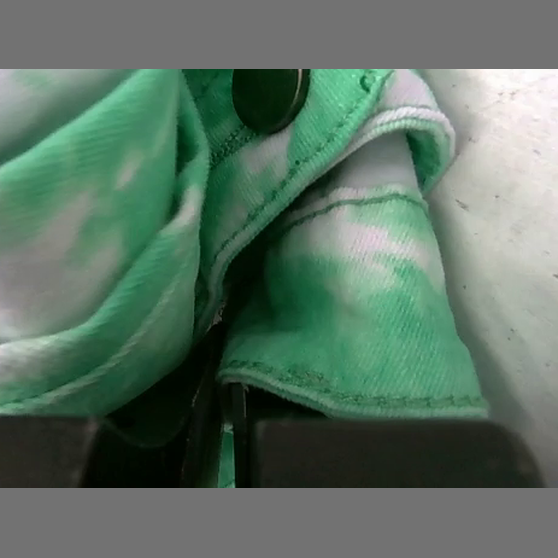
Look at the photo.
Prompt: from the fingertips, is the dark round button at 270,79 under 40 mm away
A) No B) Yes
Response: A) No

